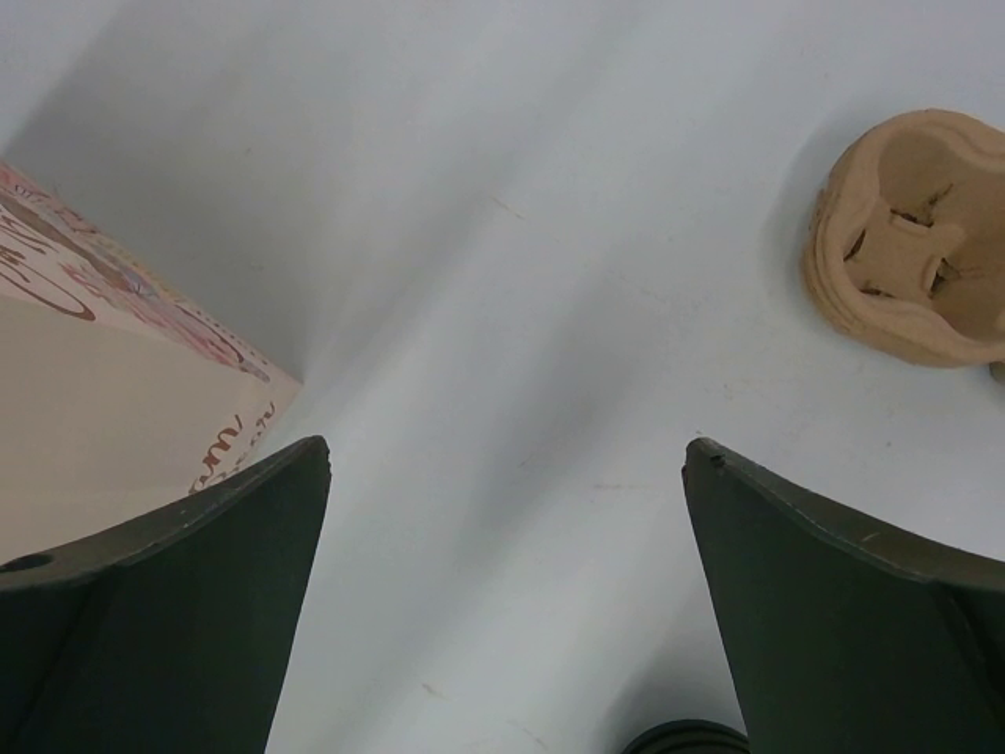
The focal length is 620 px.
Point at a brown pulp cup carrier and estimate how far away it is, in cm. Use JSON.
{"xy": [905, 250], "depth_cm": 30.5}
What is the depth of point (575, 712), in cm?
30.9
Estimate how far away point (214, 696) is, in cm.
9.3
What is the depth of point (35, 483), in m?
0.159
